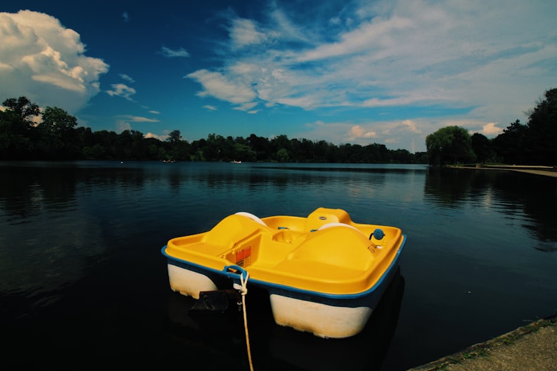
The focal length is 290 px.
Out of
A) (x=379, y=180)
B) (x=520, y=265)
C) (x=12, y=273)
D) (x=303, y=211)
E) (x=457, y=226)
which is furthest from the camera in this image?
(x=379, y=180)

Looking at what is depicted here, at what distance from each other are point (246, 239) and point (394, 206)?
643 inches

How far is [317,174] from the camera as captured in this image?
5924 cm

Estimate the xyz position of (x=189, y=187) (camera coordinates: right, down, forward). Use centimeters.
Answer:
(-921, 18, 2905)

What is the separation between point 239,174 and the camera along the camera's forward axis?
5288cm

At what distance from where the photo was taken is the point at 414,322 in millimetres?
6087

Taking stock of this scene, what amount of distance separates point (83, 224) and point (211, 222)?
5.71 m

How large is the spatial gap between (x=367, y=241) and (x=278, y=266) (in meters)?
2.08

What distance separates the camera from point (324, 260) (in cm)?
552

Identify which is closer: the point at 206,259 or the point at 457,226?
the point at 206,259

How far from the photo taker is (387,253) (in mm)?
6327

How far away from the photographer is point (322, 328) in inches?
190

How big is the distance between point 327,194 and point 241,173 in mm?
32912

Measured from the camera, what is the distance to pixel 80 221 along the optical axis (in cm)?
1268

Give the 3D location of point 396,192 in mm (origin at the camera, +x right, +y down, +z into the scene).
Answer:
(11534, 632, 30058)

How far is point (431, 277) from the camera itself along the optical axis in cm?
842

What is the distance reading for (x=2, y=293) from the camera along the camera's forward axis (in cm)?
600

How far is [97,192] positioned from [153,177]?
17.9m

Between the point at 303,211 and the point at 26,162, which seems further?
the point at 26,162

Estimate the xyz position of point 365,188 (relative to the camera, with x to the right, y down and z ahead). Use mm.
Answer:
(9511, 328, 33508)

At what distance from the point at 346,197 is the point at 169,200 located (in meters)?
14.7

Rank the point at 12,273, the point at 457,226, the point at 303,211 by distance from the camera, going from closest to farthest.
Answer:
the point at 12,273 → the point at 457,226 → the point at 303,211

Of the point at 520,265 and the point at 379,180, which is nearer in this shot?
the point at 520,265
